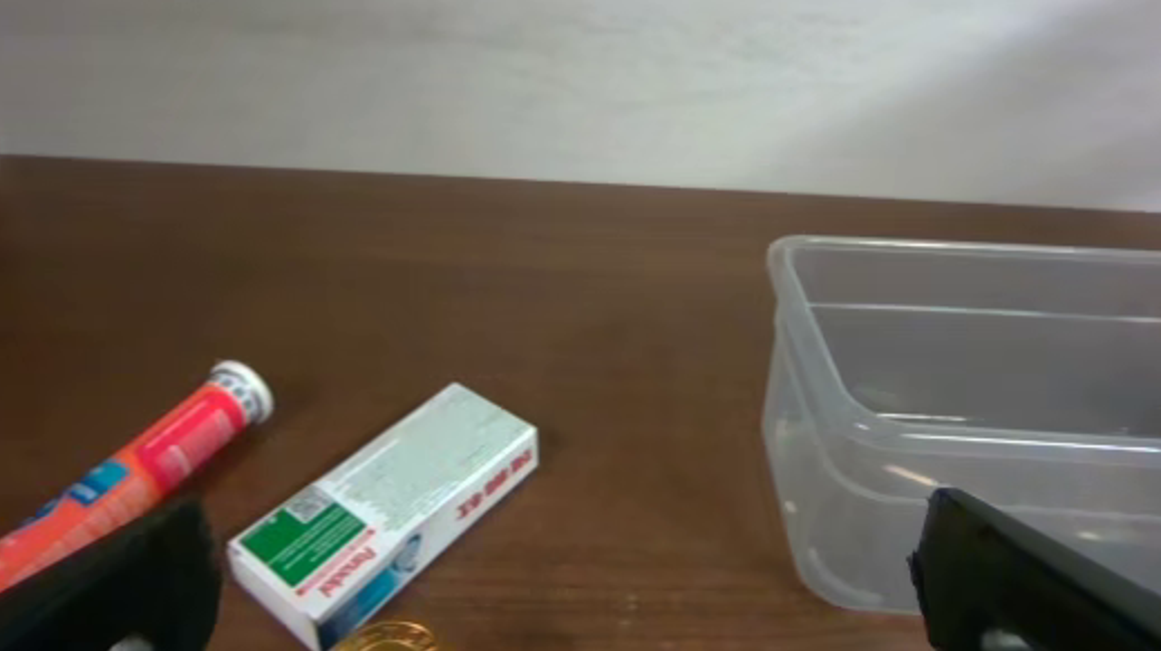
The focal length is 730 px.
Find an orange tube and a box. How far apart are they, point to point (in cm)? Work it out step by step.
Orange tube: pixel (128, 484), depth ≈ 29.1 cm
Box: pixel (345, 542), depth ≈ 26.8 cm
Offset in the image plane ≈ 9.7 cm
Depth offset = 29.1 - 26.8 = 2.3 cm
Distance = √(offset in the image plane² + depth offset²) = √(9.7² + 2.3²) = 10.0 cm
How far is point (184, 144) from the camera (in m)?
0.647
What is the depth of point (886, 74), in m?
0.577
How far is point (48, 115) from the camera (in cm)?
64.2
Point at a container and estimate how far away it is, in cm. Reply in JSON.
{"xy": [1048, 376], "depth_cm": 35.3}
